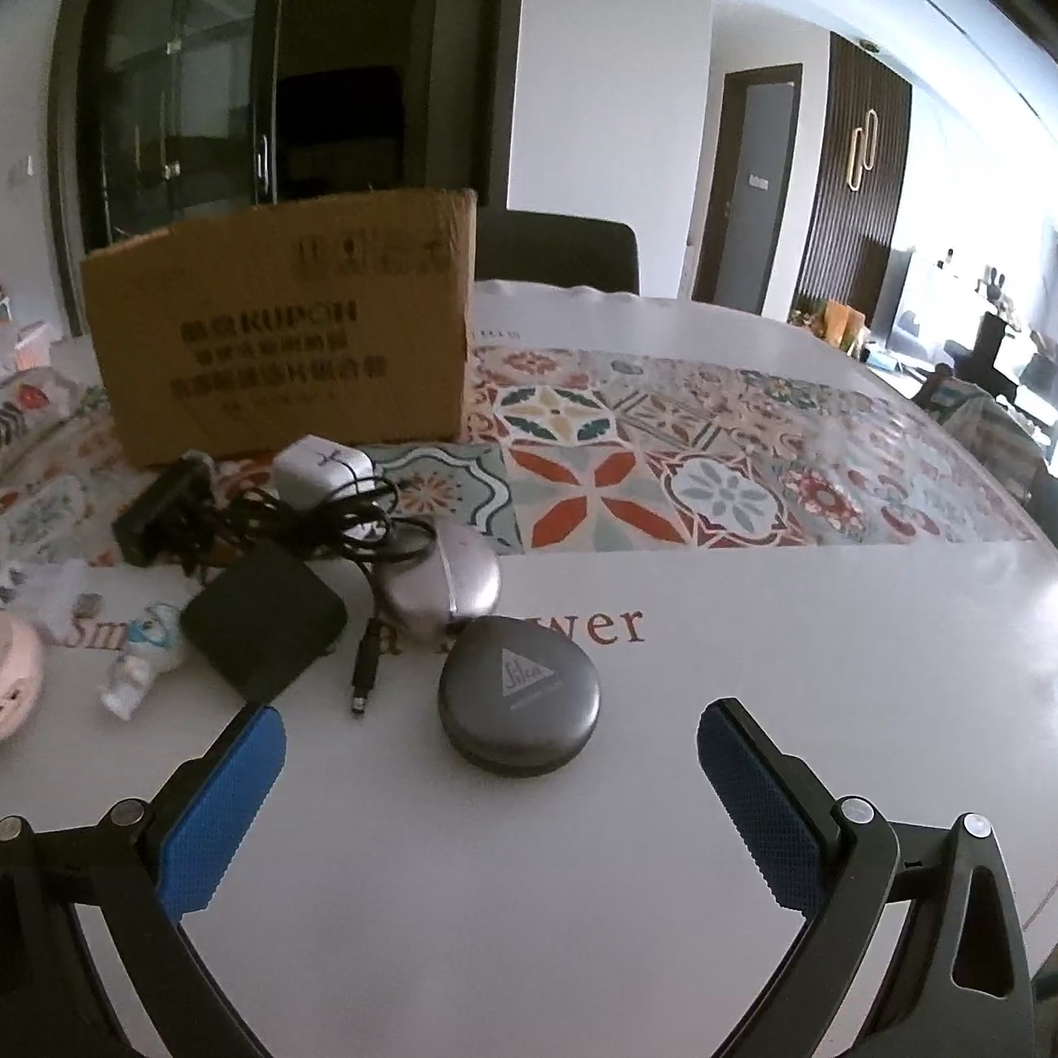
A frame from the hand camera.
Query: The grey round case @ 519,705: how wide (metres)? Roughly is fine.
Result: roughly 0.05 metres
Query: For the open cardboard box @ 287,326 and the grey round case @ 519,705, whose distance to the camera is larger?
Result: the open cardboard box
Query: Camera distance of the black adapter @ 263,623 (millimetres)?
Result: roughly 161 millimetres
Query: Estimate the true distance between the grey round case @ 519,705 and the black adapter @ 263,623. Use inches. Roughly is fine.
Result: roughly 4 inches
